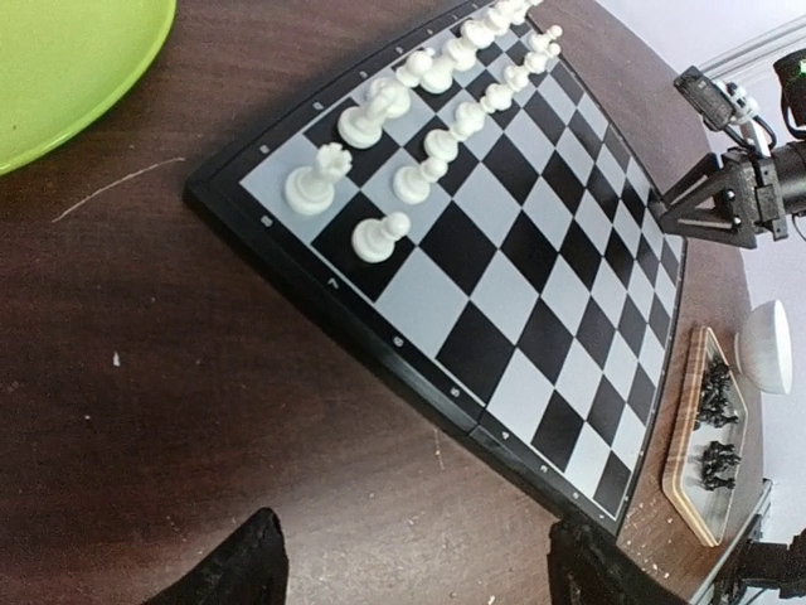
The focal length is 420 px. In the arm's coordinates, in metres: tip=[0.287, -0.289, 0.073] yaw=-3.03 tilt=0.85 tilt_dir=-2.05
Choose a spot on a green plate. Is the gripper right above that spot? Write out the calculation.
Green plate: at (82, 81)
Where the gripper would land: (325, 494)
Error right in the image ≈ -0.118 m
Error up in the image ≈ 0.138 m
Image right, in the arm's axes = (cos(yaw), sin(yaw)) = (cos(-3.03), sin(-3.03)) = (-0.994, -0.111)
Image up, in the arm's axes = (-sin(yaw), cos(yaw)) = (0.111, -0.994)
Move = error right × image right + error up × image up = -0.118 × (-0.994, -0.111) + 0.138 × (0.111, -0.994) = (0.133, -0.124) m
Target = tip + move = (0.287, -0.289) + (0.133, -0.124) = (0.420, -0.413) m
Distance to move = √(0.133² + (-0.124)²) = 0.182 m
Lined up (within 0.02 m)? 0.182 ≥ 0.02, so no
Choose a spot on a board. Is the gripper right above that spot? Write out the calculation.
Board: at (522, 308)
Where the gripper would land: (325, 494)
Error right in the image ≈ 0.084 m
Error up in the image ≈ 0.079 m
Image right, in the arm's axes = (cos(yaw), sin(yaw)) = (cos(-3.03), sin(-3.03)) = (-0.994, -0.111)
Image up, in the arm's axes = (-sin(yaw), cos(yaw)) = (0.111, -0.994)
Move = error right × image right + error up × image up = 0.084 × (-0.994, -0.111) + 0.079 × (0.111, -0.994) = (-0.075, -0.088) m
Target = tip + move = (0.287, -0.289) + (-0.075, -0.088) = (0.212, -0.377) m
Distance to move = √((-0.075)² + (-0.088)²) = 0.116 m
Lined up (within 0.02 m)? 0.116 ≥ 0.02, so no
